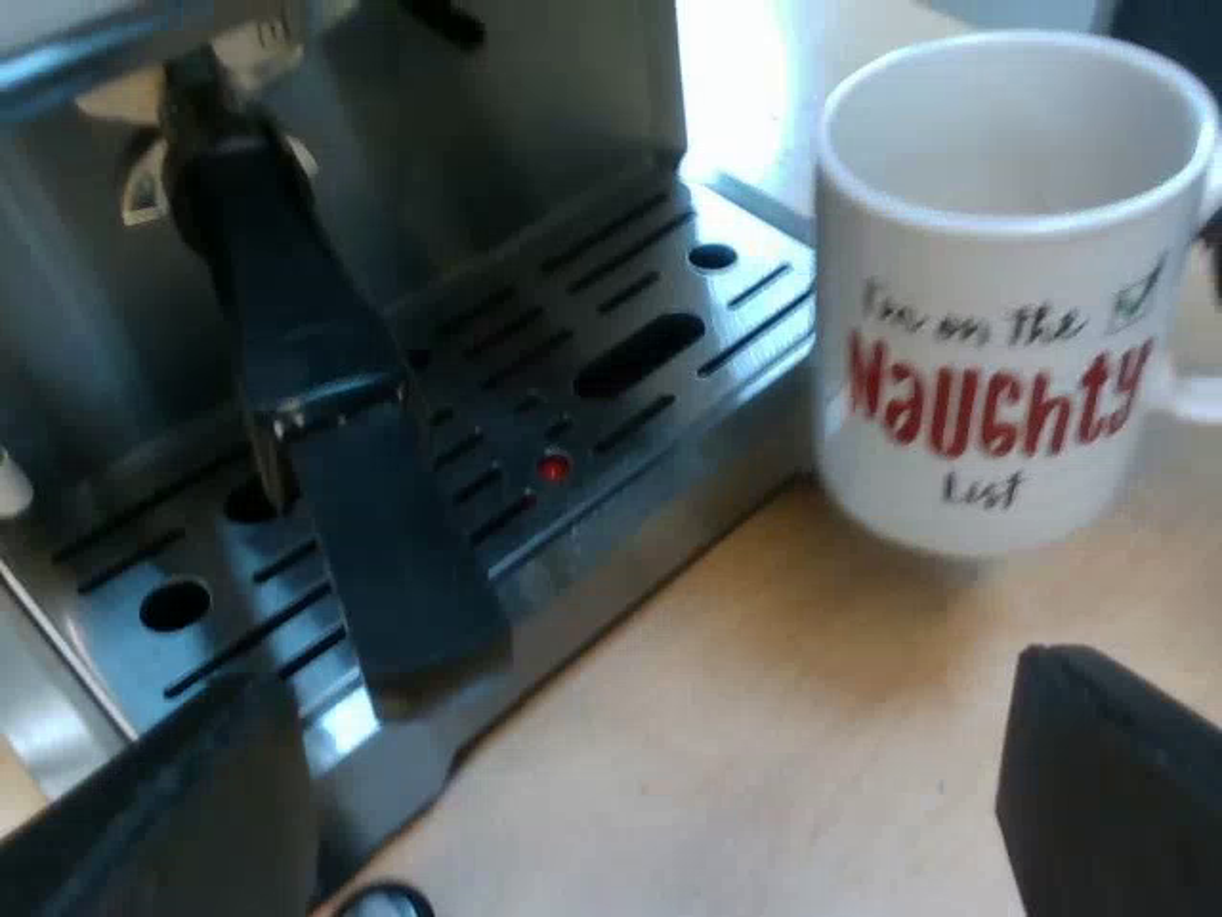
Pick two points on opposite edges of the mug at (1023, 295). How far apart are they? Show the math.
True size: about 7.6 cm
Endpoints: (818, 288), (1175, 301)
Apparent size = sqrt((1175 - 818)^2 + (301 - 288)^2) = 357 px
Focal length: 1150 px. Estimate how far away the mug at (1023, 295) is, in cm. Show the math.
Depth = focal length * true size / apparent size = 1150 * 7.6 / 357 = 24.5 cm
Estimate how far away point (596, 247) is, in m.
0.429
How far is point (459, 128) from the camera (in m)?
0.380
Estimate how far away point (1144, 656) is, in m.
0.379
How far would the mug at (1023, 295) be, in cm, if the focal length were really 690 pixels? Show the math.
Depth = focal length * true size / apparent size = 690 * 7.6 / 357 = 14.7 cm
